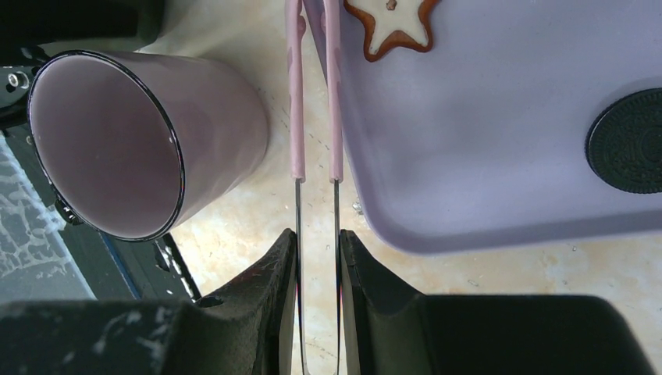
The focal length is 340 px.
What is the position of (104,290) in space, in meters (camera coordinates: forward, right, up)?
(0.321, -0.218, -0.096)

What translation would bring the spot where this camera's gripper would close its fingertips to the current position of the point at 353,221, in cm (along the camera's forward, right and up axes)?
(7.3, 1.8, 0.0)

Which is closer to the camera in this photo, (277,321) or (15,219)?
(277,321)

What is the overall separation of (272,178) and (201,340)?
0.200 metres

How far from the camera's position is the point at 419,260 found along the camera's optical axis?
21.7 cm

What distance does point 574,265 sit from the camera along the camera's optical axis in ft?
0.617

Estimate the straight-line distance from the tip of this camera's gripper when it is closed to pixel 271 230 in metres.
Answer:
0.105

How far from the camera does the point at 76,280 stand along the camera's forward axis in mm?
334

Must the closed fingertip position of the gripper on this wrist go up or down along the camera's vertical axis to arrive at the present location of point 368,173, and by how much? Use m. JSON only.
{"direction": "up", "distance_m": 0.030}

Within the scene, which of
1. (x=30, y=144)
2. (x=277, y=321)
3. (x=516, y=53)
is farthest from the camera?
(x=30, y=144)

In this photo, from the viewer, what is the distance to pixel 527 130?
0.170m

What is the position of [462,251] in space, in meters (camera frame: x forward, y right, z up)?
(0.202, 0.079, -0.037)

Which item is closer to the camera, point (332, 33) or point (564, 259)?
point (332, 33)

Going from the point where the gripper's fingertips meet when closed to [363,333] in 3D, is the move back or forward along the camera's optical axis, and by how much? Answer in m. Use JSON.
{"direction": "back", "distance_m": 0.104}

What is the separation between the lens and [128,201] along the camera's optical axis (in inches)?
7.23

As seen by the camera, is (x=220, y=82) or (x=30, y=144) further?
(x=30, y=144)

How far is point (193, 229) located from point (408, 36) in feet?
0.691

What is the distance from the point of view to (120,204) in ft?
0.591

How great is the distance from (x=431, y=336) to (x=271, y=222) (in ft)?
0.716

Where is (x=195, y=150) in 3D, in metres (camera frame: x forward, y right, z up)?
(0.145, -0.059, 0.017)

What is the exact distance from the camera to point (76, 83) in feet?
0.519

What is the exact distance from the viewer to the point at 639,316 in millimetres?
187

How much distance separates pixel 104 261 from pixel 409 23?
1.049 ft

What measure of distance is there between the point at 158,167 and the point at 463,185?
183 mm

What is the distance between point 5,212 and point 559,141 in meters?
0.464

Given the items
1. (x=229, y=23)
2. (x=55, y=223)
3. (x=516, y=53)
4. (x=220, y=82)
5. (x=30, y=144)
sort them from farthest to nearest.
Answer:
1. (x=55, y=223)
2. (x=30, y=144)
3. (x=229, y=23)
4. (x=220, y=82)
5. (x=516, y=53)

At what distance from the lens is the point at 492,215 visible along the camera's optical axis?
0.192 m
